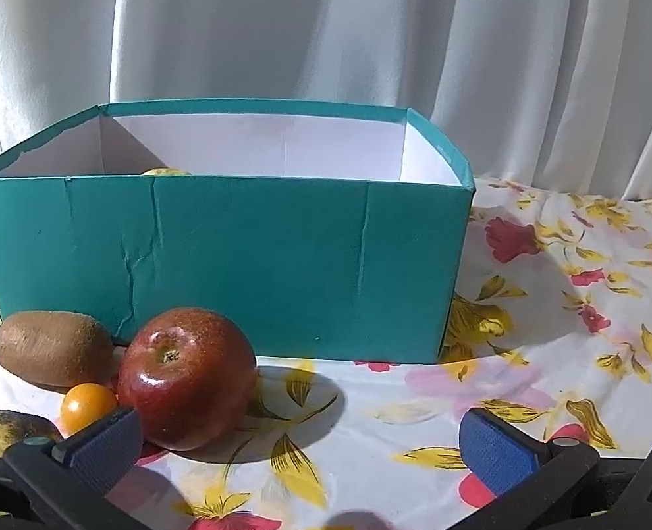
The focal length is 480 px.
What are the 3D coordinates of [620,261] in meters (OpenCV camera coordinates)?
(0.289, -0.007, 0.420)

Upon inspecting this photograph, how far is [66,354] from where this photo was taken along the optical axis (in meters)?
0.227

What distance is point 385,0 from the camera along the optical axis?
0.449 m

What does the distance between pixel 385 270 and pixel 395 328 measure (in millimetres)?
38

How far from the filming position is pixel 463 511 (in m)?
0.194

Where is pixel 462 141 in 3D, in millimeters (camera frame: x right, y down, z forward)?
(159, -145, 546)

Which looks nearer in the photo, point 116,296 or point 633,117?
point 116,296

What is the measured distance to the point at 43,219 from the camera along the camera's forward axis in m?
0.233

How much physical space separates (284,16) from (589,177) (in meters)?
0.430

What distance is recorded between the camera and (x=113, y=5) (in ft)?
1.371

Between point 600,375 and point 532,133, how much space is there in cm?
35.2

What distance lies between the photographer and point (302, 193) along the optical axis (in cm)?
23.0

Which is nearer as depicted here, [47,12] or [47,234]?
[47,234]

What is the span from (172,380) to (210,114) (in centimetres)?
28.4

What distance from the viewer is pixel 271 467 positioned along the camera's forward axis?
21.2cm

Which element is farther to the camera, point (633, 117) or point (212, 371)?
point (633, 117)

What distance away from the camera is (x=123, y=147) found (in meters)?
0.421
